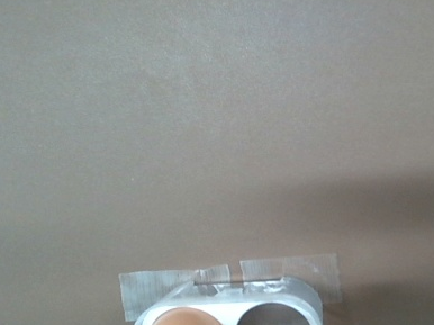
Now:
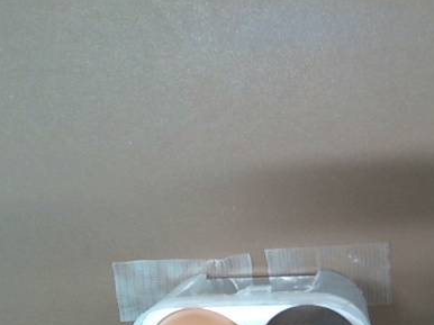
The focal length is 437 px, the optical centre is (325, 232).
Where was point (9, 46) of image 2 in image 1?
[39, 107]
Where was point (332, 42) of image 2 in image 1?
[286, 100]
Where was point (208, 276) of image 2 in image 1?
[195, 282]
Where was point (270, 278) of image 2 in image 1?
[244, 283]
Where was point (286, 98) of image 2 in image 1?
[253, 143]
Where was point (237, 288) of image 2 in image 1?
[218, 291]
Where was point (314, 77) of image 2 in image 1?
[274, 127]
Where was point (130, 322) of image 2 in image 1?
[133, 321]
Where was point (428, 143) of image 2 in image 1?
[364, 175]
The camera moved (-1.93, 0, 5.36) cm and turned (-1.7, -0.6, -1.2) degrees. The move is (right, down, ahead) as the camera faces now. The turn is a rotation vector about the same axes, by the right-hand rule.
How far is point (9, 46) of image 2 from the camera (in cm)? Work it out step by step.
In image 1: (39, 107)
Lens distortion: small
With the camera's turn undone = (39, 107) rotated by (1.7, 0.6, 1.2) degrees = (46, 88)
Disparity in y = 88 - 46 = 42 px
Pixels from centre = 88 - 232 = -144 px
Depth = (focal length · move down - pixels from centre · move ahead) / disparity = (437 · 0 - (-144) · 5.36) / 42 = (0 - (-771.84)) / 42 = 771.84 / 42 = 18.4 cm
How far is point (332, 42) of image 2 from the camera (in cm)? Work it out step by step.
In image 1: (286, 100)
Lens distortion: small
With the camera's turn undone = (286, 100) rotated by (1.7, 0.6, 1.2) degrees = (293, 85)
Disparity in y = 85 - 42 = 43 px
Pixels from centre = 85 - 232 = -147 px
Depth = (focal length · move down - pixels from centre · move ahead) / disparity = (437 · 0 - (-147) · 5.36) / 43 = (0 - (-787.92)) / 43 = 787.92 / 43 = 18.3 cm
